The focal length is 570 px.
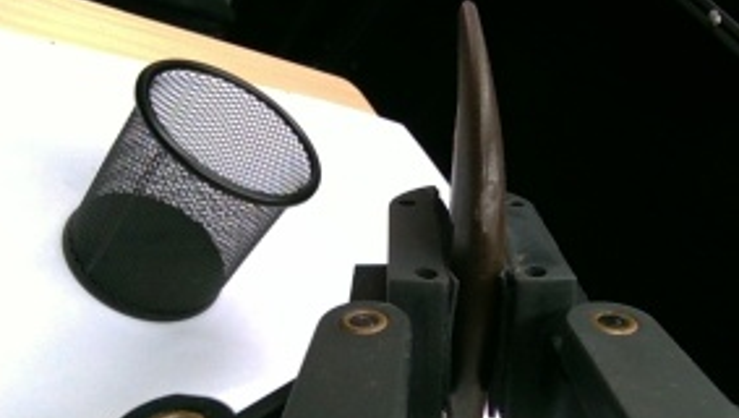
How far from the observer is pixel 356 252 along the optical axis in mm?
443

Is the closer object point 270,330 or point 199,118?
point 199,118

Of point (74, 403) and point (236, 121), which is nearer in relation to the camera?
point (74, 403)

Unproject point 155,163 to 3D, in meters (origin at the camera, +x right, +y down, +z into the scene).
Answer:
(-0.086, -0.018, 0.238)

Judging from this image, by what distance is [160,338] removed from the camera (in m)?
0.284

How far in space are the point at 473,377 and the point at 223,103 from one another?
240mm

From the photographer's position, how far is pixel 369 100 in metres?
1.599

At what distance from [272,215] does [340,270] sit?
0.159m

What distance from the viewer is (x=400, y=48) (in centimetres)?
153.1

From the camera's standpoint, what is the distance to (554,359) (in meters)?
0.081

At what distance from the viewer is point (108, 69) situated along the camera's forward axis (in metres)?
0.407

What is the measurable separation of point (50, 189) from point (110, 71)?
0.428 feet

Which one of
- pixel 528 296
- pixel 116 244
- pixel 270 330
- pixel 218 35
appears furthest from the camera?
pixel 218 35

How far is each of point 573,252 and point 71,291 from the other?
1.122 meters

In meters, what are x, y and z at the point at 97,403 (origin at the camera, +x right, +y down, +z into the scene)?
(-0.114, 0.082, 0.243)

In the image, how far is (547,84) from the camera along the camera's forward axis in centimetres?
126.9

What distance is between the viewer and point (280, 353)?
0.324 m

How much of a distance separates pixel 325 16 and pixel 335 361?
157.1 cm

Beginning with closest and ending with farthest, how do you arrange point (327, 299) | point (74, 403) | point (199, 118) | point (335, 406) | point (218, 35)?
point (335, 406), point (74, 403), point (199, 118), point (327, 299), point (218, 35)

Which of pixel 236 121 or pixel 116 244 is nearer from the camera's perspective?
pixel 116 244

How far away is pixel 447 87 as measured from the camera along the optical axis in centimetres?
144.4

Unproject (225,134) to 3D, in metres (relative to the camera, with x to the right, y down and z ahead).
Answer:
(-0.075, -0.039, 0.308)

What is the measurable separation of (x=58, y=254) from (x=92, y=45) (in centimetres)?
21.5
